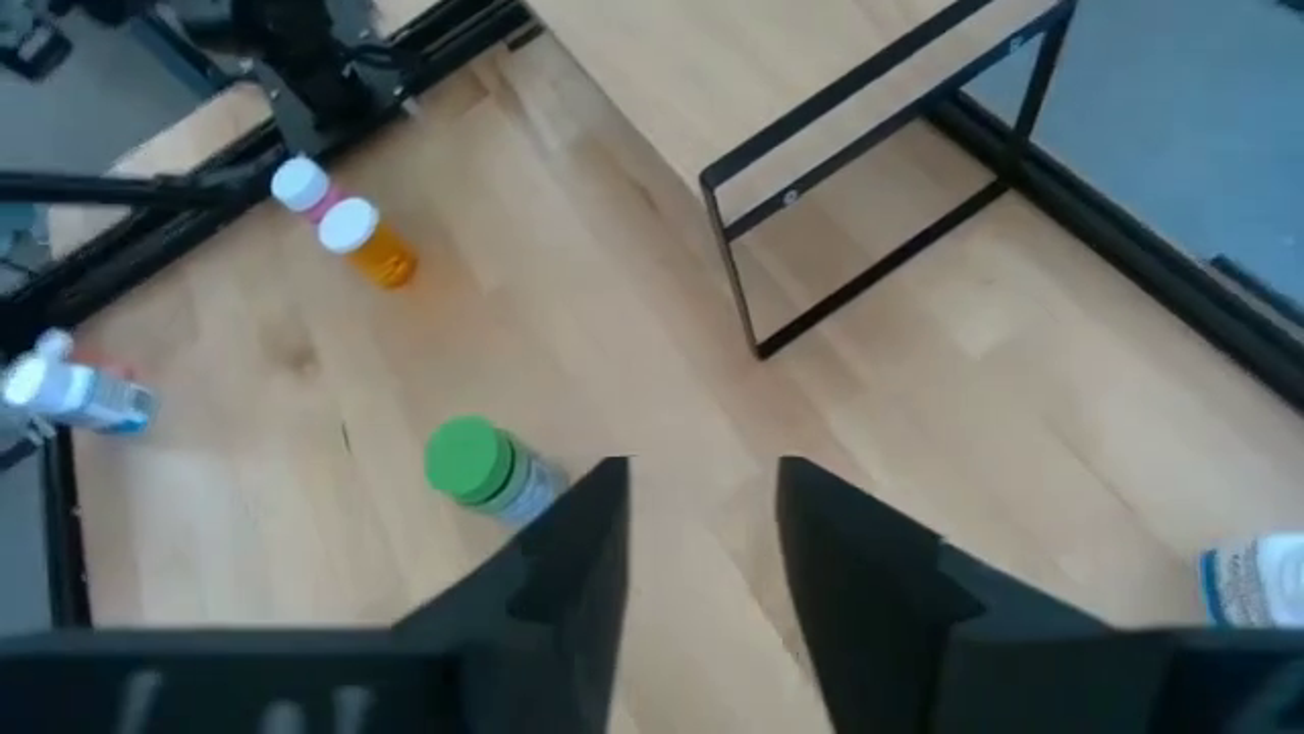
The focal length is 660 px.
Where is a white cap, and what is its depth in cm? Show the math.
Location: (347, 227)
Edge pixels: (326, 247), (369, 203)
Apparent size = √((369 - 326)² + (247 - 203)²) = 62 px
Actual size ≈ 4.5 cm
Depth = focal length · actual size / apparent size = 660 · 4.5 / 62 = 47.9 cm
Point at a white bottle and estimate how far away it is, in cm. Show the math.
Location: (70, 394)
Edge pixels: (70, 425), (87, 366)
Apparent size = √((87 - 70)² + (425 - 366)²) = 61 px
Actual size ≈ 4.9 cm
Depth = focal length · actual size / apparent size = 660 · 4.9 / 61 = 53.0 cm
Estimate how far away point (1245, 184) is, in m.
1.114
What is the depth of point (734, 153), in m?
0.269
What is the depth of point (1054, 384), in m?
0.372
